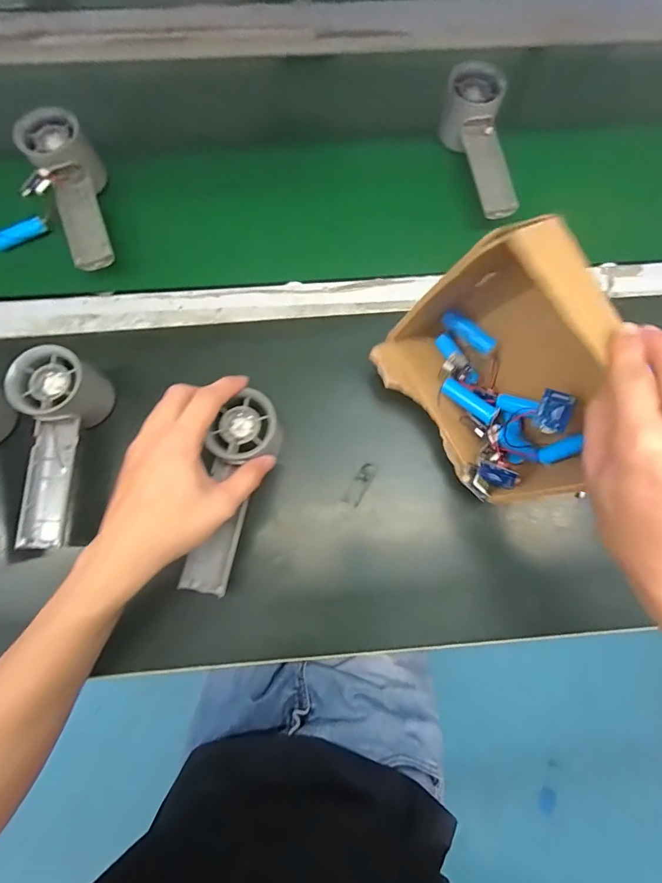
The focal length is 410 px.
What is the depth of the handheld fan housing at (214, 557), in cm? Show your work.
Endpoints: (261, 391), (185, 590)
Physical size ≈ 17.4 cm
Apparent size = √((261 − 185)² + (590 − 391)²) = 213 px
Distance from the camera = focal length × physical size / apparent size = 410 × 17.4 / 213 = 33.5 cm
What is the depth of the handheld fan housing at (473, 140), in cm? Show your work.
Endpoints: (472, 61), (488, 220)
Physical size ≈ 16.3 cm
Apparent size = √((488 − 472)² + (220 − 61)²) = 160 px
Distance from the camera = focal length × physical size / apparent size = 410 × 16.3 / 160 = 41.8 cm
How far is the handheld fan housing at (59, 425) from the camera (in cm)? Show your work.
Endpoints: (47, 345), (60, 547)
Physical size ≈ 16.9 cm
Apparent size = √((60 − 47)² + (547 − 345)²) = 202 px
Distance from the camera = focal length × physical size / apparent size = 410 × 16.9 / 202 = 34.3 cm
